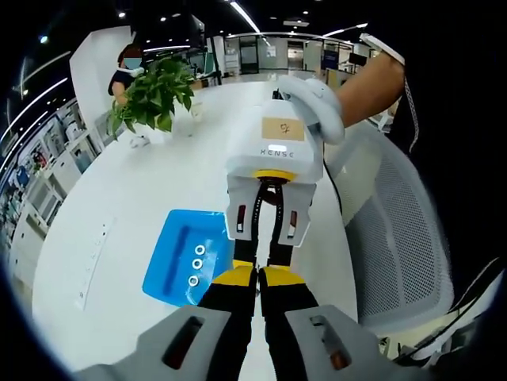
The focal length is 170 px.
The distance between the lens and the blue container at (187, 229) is 31 cm.
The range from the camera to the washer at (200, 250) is 28 cm.
